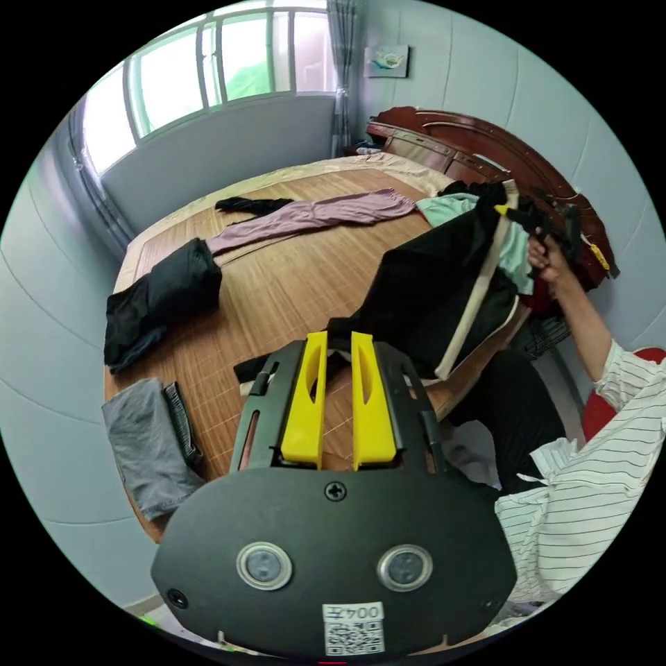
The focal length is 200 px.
<question>Quick one: depth of the spot at (182, 335)? Tell me briefly.</question>
<answer>It's roughly 0.540 meters from the lens.</answer>
<question>Need depth of the spot at (224, 335) from the camera. Tell me briefly.</question>
<answer>It's roughly 0.544 meters from the lens.</answer>
<question>From where this photo was taken, how far away is the spot at (244, 244)? Tell me briefly.</question>
<answer>0.721 meters.</answer>
<question>Please give distance of the spot at (391, 173) from the spot at (182, 335). Tell me briefly.</question>
<answer>That's roughly 1.762 meters.</answer>
<question>Check whether the distance from the camera to the spot at (391, 173) is below 2 meters. (yes/no)</question>
<answer>yes</answer>
<question>does the spot at (261, 236) sit closer to the lens than the spot at (229, 361) does
(yes/no)</question>
<answer>no</answer>
<question>What's the depth to the spot at (498, 360)? Tell me briefly.</question>
<answer>It's roughly 0.528 meters from the lens.</answer>
